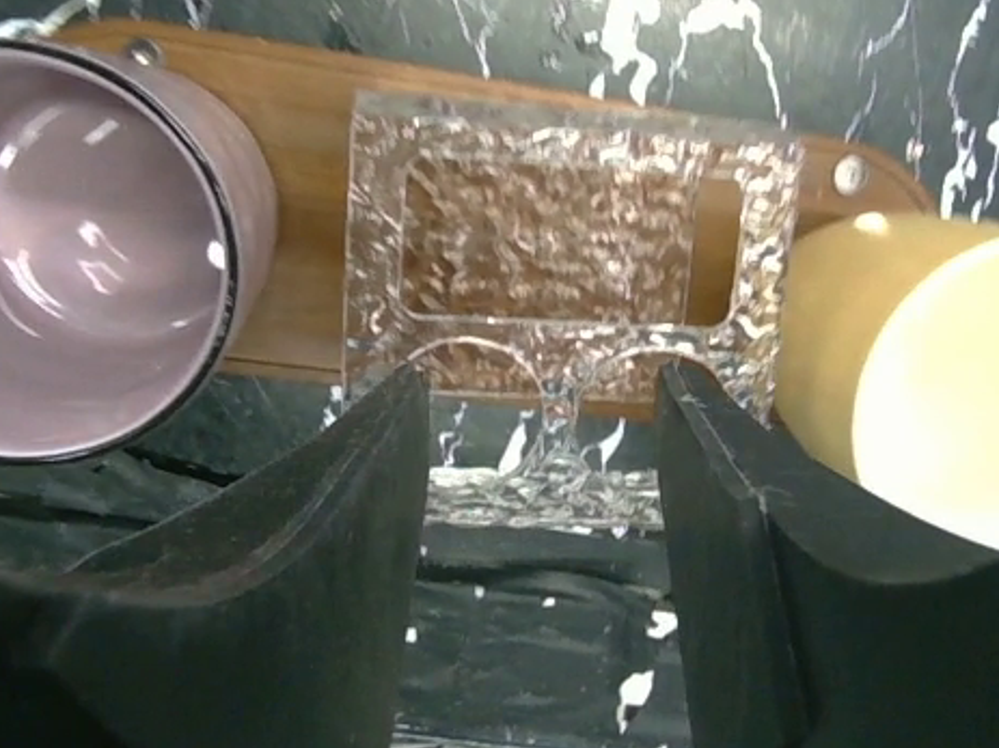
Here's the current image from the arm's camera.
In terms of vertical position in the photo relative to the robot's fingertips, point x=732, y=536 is further down.
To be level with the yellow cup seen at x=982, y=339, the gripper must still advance 4.3 centimetres.
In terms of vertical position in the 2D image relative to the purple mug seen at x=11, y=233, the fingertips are further down.
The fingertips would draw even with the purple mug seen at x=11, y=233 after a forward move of 9.1 centimetres.
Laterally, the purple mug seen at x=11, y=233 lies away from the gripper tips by 14.7 centimetres left.
